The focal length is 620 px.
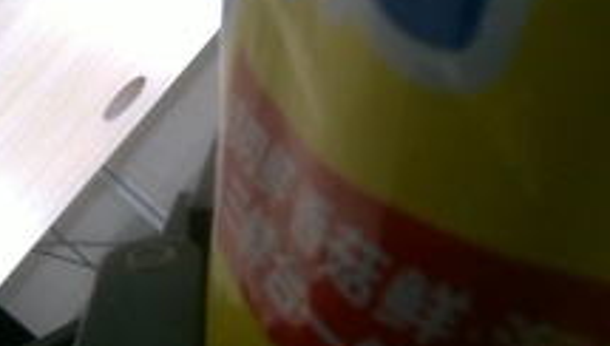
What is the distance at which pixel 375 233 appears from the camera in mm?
54

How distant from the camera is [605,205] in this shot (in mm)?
48

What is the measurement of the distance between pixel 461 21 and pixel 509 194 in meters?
0.014

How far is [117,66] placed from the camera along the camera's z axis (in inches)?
15.95

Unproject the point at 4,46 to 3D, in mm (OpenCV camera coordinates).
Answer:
(-136, -57, 275)

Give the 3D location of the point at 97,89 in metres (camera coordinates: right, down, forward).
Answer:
(-0.136, -0.055, 0.401)

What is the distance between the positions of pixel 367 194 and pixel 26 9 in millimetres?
261

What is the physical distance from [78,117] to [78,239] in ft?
2.992

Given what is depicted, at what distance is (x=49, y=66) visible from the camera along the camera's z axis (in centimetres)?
32.5

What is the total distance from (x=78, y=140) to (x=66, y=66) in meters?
0.110

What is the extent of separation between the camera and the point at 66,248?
1235 mm

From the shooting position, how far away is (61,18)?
298mm

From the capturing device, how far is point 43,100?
1.137 feet

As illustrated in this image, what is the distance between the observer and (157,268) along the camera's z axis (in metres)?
0.087

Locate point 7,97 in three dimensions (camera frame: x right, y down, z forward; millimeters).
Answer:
(-151, -38, 310)

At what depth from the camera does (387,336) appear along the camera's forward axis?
0.184 ft
